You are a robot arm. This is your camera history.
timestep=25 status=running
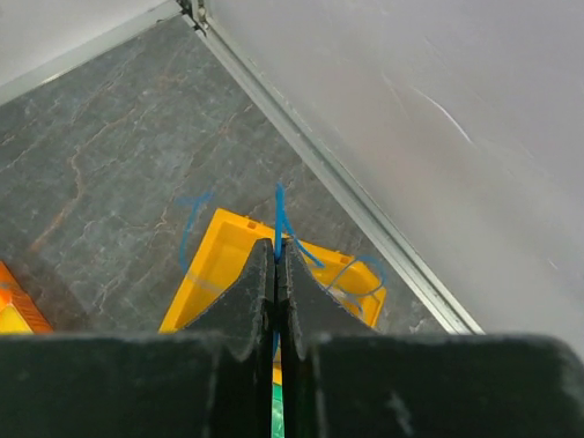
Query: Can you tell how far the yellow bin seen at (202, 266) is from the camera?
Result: around 38.6 cm
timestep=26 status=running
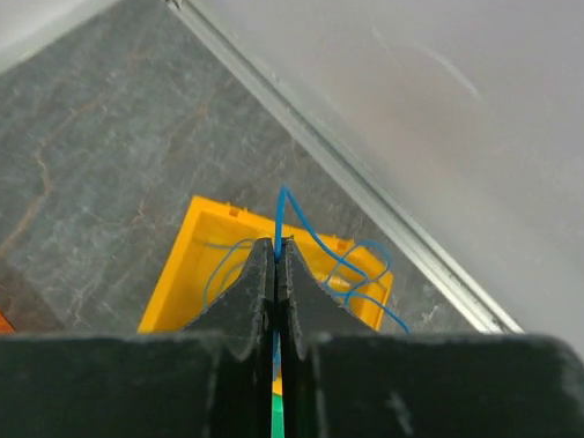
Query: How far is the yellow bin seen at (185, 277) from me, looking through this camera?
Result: around 36.4 cm
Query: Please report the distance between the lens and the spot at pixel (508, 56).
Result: around 26.0 cm
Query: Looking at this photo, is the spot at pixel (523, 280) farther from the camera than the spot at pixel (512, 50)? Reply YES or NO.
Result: YES
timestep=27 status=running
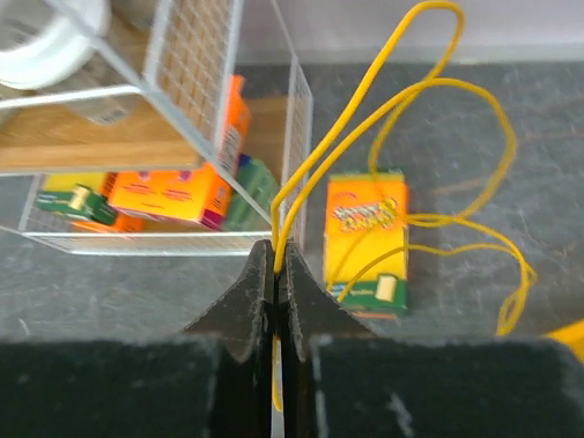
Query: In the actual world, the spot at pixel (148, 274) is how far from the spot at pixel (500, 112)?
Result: around 43.2 cm
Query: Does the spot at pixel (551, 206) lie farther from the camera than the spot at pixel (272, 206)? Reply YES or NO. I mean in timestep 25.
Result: NO
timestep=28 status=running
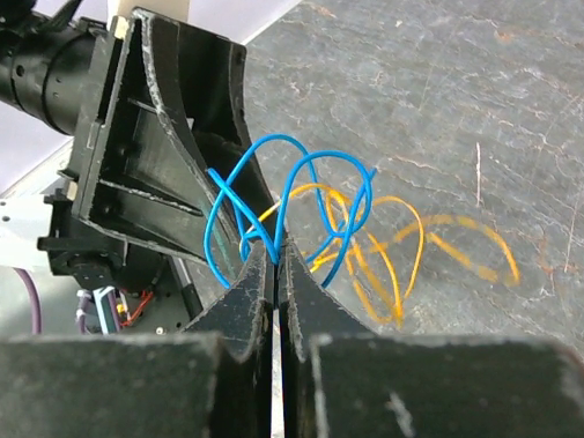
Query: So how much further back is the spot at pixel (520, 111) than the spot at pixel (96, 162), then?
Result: around 24.2 cm
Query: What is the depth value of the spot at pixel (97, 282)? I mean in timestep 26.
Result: around 40.6 cm
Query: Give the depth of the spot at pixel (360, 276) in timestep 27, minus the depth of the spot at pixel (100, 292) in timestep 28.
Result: -16.8 cm
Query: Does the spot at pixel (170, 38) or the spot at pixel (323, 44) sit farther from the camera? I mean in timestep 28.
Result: the spot at pixel (323, 44)
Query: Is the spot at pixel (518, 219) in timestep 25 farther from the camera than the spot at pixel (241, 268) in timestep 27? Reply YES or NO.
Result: YES
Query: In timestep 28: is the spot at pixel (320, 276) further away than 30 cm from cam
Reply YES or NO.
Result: YES
